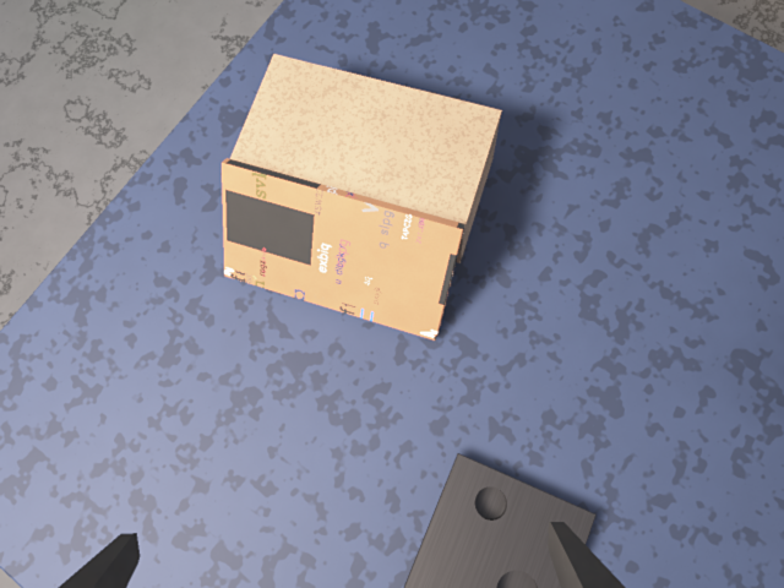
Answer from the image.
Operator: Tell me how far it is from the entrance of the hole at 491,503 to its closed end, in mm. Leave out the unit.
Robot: 9
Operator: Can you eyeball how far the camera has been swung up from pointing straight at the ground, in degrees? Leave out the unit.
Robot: 15
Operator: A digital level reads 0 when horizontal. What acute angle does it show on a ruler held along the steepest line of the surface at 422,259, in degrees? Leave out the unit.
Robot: 51
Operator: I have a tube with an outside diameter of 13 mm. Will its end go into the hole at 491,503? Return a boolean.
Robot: True
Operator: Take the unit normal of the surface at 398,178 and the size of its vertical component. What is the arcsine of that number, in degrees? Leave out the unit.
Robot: 90
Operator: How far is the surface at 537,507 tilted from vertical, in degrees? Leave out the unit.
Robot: 90
